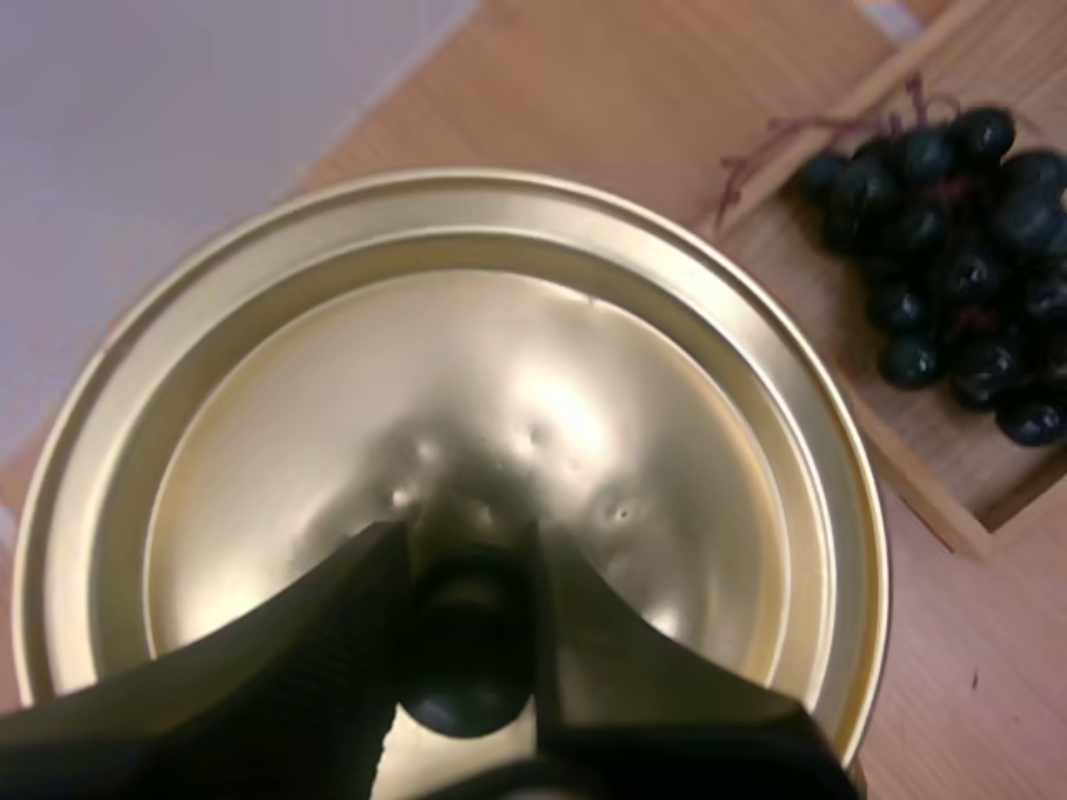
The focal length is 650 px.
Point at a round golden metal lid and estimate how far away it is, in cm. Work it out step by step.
Pixel: (479, 354)
Edges: (59, 420), (872, 480)
Apparent span = sqrt((872 - 59)^2 + (480 - 420)^2) = 815 px
Actual span ≈ 17.1 cm
Depth = focal length * actual span / apparent span = 650 * 17.1 / 815 = 13.6 cm
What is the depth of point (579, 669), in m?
0.066
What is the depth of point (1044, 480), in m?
0.231
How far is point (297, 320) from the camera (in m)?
0.143
